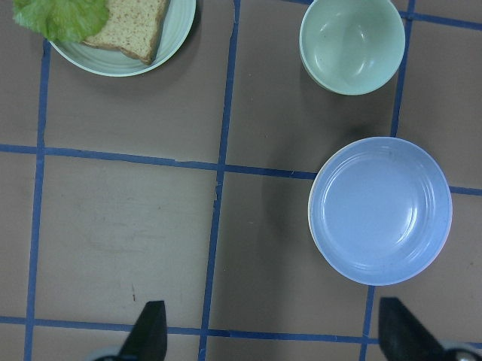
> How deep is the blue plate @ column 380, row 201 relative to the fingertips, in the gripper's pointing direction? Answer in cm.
around 34.9 centimeters
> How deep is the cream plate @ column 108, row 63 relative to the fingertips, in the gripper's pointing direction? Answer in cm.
around 31.9 centimeters
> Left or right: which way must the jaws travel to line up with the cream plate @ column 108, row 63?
left
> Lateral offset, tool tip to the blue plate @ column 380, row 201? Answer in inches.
right: 7.3 inches
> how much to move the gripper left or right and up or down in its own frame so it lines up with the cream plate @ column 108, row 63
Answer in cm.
left: 19.2 centimeters and up: 17.8 centimeters
